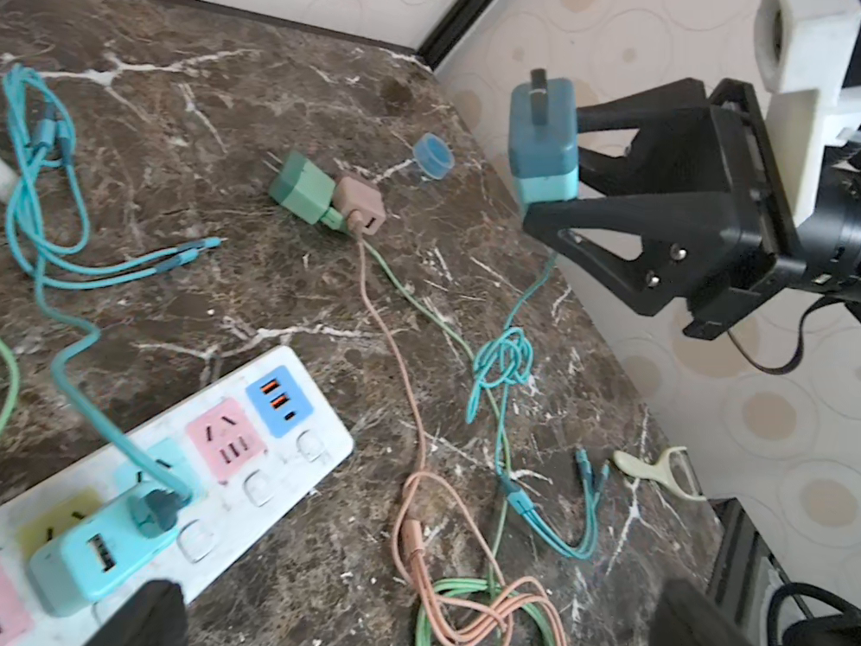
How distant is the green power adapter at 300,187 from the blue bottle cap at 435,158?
about 233 millimeters

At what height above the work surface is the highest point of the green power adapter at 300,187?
about 27 millimeters

